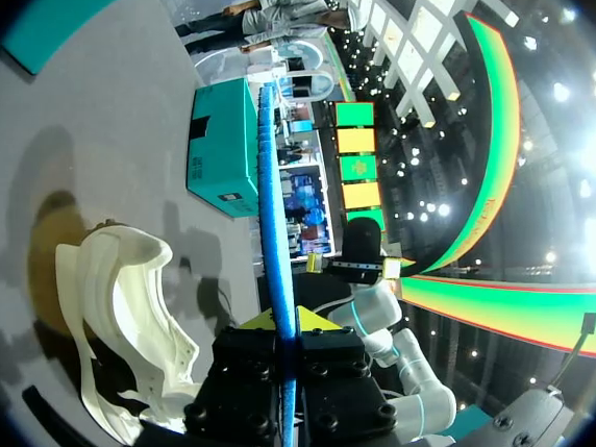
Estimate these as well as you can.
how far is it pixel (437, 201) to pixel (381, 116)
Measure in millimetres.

Roughly 3671 millimetres.

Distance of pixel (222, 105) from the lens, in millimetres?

Roughly 461 millimetres.

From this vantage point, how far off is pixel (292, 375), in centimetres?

Roughly 8.5 centimetres.

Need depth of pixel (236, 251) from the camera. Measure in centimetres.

Roughly 76.7 centimetres.

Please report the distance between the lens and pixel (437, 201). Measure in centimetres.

Roughly 483.3 centimetres.

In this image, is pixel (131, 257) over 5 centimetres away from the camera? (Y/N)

Y.

